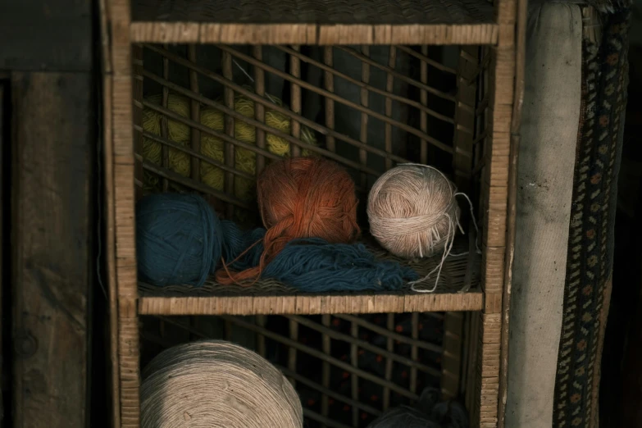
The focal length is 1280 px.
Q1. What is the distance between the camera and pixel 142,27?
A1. 3.9 ft

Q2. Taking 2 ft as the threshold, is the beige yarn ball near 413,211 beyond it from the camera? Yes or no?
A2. yes

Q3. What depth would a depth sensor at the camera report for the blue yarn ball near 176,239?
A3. 4.2 ft

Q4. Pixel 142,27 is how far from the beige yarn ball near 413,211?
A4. 1.1 ft

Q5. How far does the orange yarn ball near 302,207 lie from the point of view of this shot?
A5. 4.3 ft

